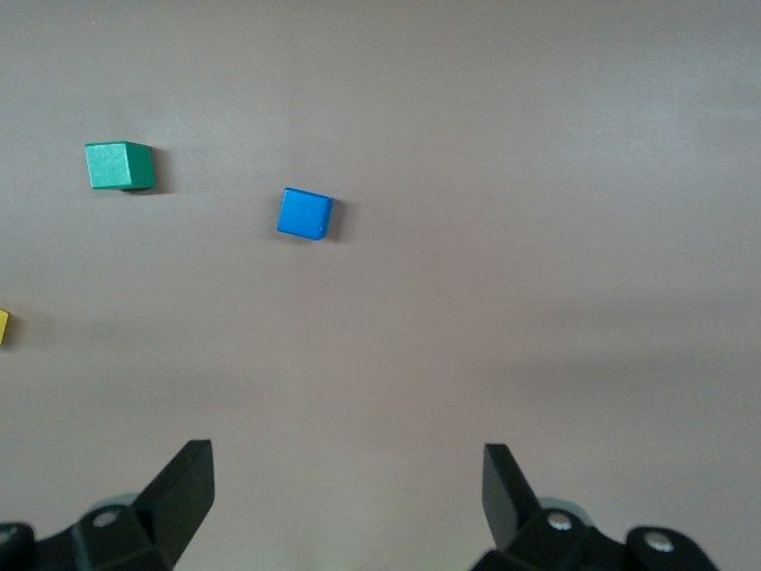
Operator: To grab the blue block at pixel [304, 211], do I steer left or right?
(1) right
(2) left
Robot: (2)
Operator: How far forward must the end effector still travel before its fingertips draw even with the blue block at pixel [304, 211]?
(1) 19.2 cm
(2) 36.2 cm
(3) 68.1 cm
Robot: (2)
